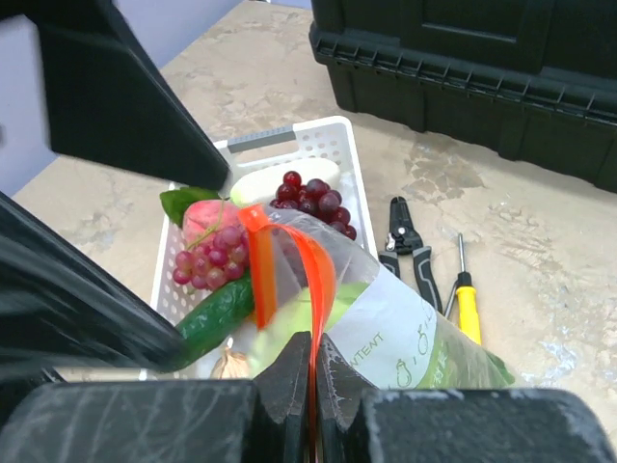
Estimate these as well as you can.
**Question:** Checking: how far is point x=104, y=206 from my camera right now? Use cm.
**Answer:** 60.2 cm

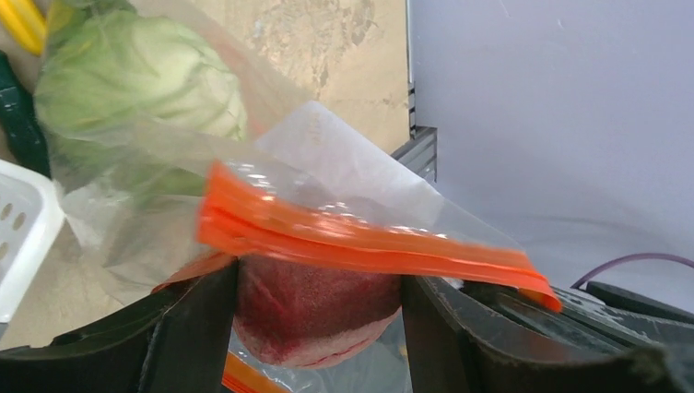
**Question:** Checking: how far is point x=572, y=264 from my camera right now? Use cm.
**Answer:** 62.9 cm

